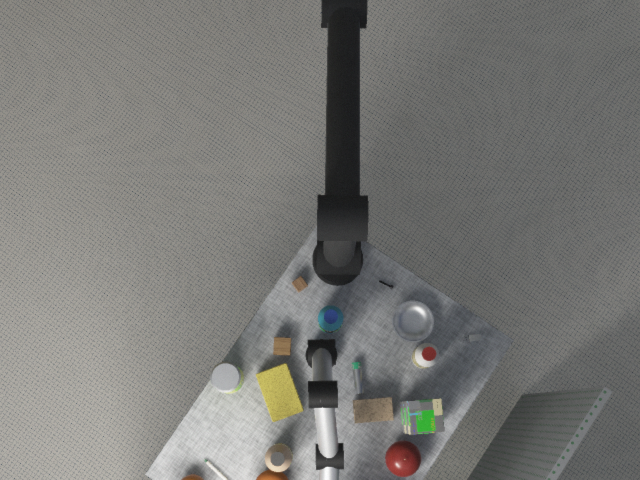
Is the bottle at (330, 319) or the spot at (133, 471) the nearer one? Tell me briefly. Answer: The bottle at (330, 319), I think.
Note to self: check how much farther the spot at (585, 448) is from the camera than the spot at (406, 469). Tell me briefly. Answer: Around 0.97 m deeper.
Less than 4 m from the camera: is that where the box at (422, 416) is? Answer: Yes.
